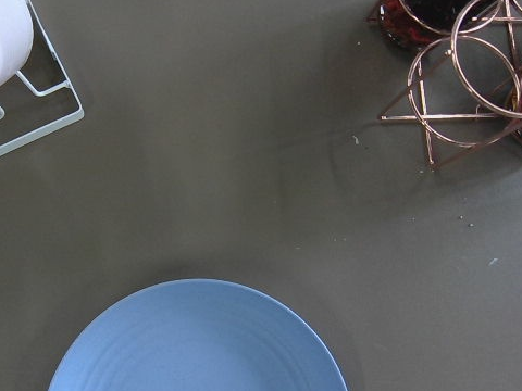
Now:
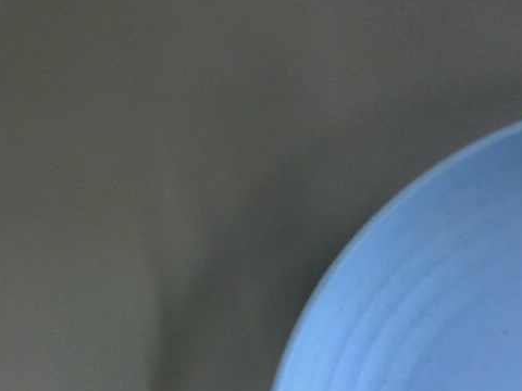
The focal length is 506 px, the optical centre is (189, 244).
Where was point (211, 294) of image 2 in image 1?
[41, 340]
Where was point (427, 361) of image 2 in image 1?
[129, 376]
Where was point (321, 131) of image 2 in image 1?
[98, 273]
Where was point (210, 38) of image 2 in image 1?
[56, 227]
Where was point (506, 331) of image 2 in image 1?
[164, 366]
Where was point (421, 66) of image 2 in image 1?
[143, 250]
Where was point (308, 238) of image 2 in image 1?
[87, 318]
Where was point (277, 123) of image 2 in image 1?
[80, 267]
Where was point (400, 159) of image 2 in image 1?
[130, 288]
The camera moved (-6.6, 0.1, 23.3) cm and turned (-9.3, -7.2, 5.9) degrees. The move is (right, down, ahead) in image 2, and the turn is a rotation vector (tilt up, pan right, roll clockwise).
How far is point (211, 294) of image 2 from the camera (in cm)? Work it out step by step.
Match in image 1: (41, 340)
Lens distortion: small
Corrected for the turn = (41, 340) rotated by (9.3, 7.2, -5.9) degrees = (116, 266)
Shift in x = 116 - 211 = -95 px
Pixels from centre = 116 - 189 = -73 px
Depth = (focal length * move right - pixels from centre * move ahead) / shift = (506 * (-6.6) - (-73) * 23.3) / (-95) = (-3339.6 - (-1700.9)) / (-95) = -1638.7 / (-95) = 17.2 cm
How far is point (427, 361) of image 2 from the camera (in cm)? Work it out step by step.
Match in image 1: (129, 376)
Lens distortion: small
Corrected for the turn = (129, 376) rotated by (9.3, 7.2, -5.9) degrees = (203, 293)
Shift in x = 203 - 427 = -224 px
Pixels from centre = 203 - 189 = 14 px
Depth = (focal length * move right - pixels from centre * move ahead) / shift = (506 * (-6.6) - 14 * 23.3) / (-224) = (-3339.6 - 326.2) / (-224) = -3665.8 / (-224) = 16.4 cm
